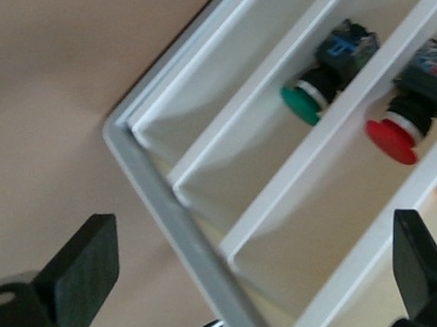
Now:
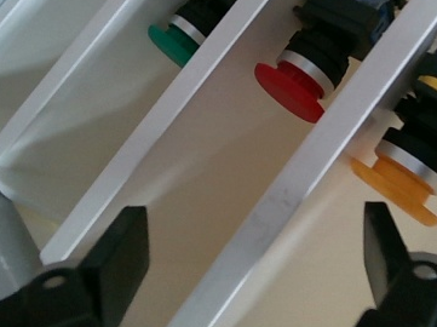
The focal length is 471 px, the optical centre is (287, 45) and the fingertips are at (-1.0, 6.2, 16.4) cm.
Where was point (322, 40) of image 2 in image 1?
[415, 105]
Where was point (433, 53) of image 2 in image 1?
out of view
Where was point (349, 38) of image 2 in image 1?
[433, 104]
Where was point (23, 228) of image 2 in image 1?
[198, 228]
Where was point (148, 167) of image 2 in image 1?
[292, 192]
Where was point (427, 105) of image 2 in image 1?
out of view
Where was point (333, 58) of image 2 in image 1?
[423, 118]
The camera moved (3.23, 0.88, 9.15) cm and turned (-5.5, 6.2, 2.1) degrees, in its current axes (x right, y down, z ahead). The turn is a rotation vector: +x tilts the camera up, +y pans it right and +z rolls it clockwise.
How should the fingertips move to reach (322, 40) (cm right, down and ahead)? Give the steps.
Match in image 1: (415, 105)
Lens distortion: small
With the camera's turn undone = (415, 105) rotated by (5.5, -6.2, -2.1) degrees = (362, 55)
Parallax in x = 362 - 322 = 40 px
Pixels from centre = 362 - 287 = 75 px
Depth = (focal length × move right - pixels from centre × move ahead) / parallax = (471 × 3.23 - 75 × 9.15) / 40 = (1521.33 - 686.25) / 40 = 835.08 / 40 = 20.9 cm
Right of the camera = (x - centre x) × depth / focal length = (322 - 287) × 20.9 / 471 = 1.6 cm
Down from the camera = (y - centre y) × depth / focal length = (40 - 45) × 20.9 / 471 = -0.2 cm
From the fingertips = (right, down, depth) - fingertips = (1.6, -0.2, 20.9) - (-1.0, 6.2, 16.4) = (2.6, -6.4, 4.5) cm
Between the fingers? no
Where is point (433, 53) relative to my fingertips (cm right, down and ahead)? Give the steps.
Match in image 1: out of view, so can't triangulate
Depth ≈ 17.7 cm
Right of the camera = (x - centre x) × depth / focal length = (433 - 287) × 17.7 / 471 = 5.5 cm
Down from the camera = (y - centre y) × depth / focal length = (53 - 45) × 17.7 / 471 = 0.3 cm
From the fingertips = (right, down, depth) - fingertips = (5.5, 0.3, 17.7) - (-1.0, 6.2, 16.4) = (6.5, -5.9, 1.3) cm
Between the fingers? no
